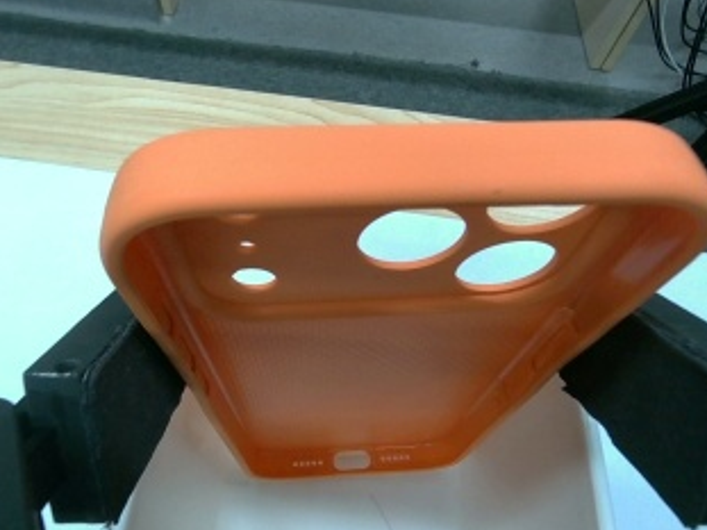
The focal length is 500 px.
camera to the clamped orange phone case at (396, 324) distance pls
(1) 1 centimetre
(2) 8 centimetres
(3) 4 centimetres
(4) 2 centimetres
(2) 8 centimetres
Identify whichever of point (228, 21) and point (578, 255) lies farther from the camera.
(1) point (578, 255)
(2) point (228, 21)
(2) point (228, 21)
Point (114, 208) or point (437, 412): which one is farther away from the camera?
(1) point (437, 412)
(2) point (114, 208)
(1) point (437, 412)
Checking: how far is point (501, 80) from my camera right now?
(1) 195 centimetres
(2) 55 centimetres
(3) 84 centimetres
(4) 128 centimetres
(4) 128 centimetres
